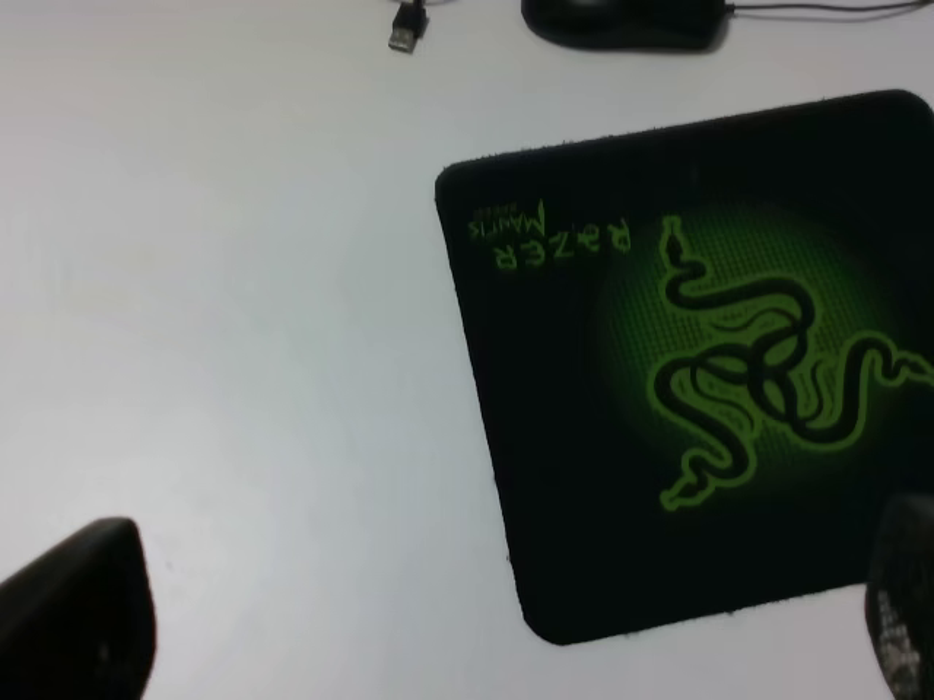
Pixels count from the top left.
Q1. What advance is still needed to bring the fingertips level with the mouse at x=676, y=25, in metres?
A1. 0.414 metres ahead.

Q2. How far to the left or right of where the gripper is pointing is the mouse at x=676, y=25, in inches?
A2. Roughly 4.3 inches to the right for the mouse at x=676, y=25.

